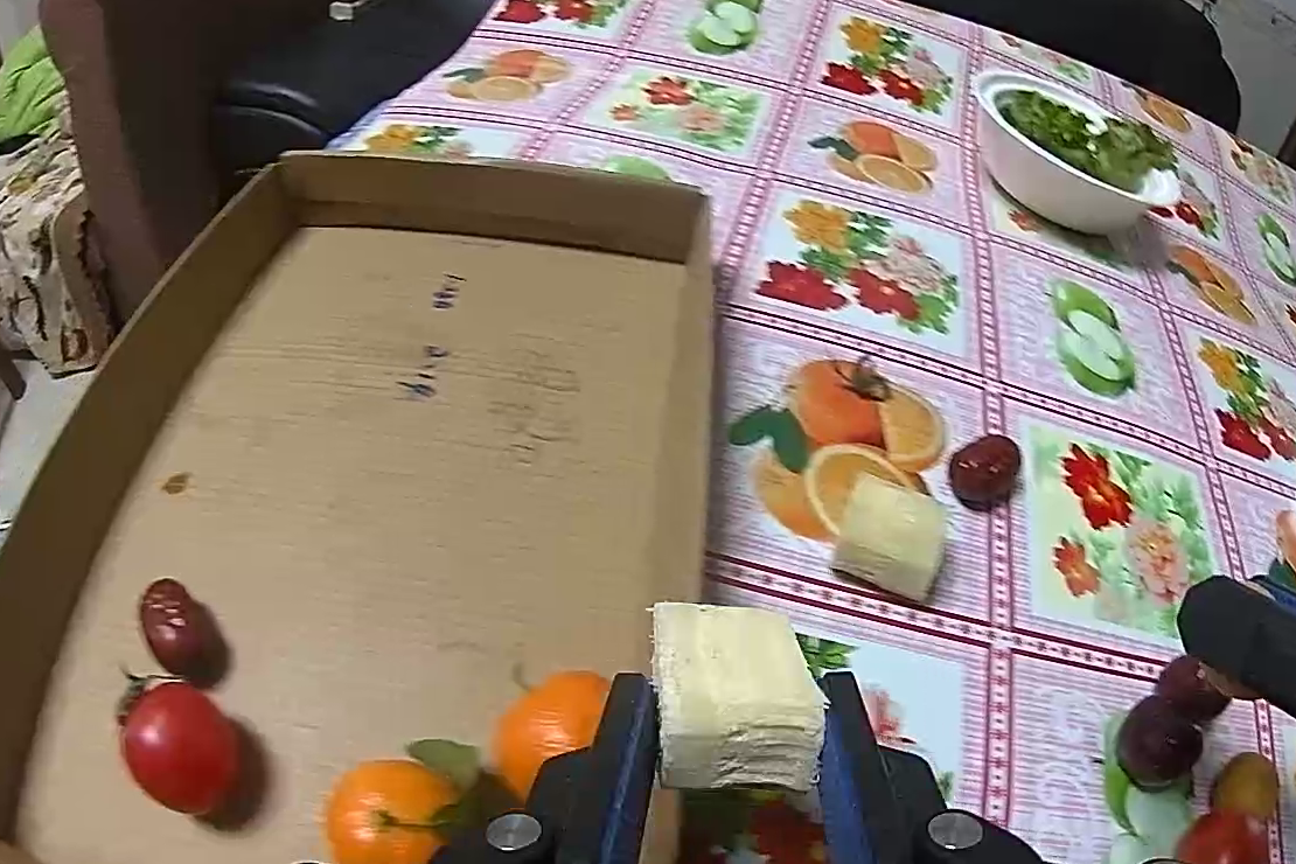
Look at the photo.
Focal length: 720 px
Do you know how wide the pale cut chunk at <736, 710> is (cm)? about 2.7cm
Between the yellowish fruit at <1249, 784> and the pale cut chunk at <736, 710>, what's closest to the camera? the pale cut chunk
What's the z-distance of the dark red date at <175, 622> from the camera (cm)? about 15.3cm
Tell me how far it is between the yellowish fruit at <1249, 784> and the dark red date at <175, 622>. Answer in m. about 0.330m
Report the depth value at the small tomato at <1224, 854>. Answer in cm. about 15.9cm
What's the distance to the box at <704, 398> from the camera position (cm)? about 21.2cm
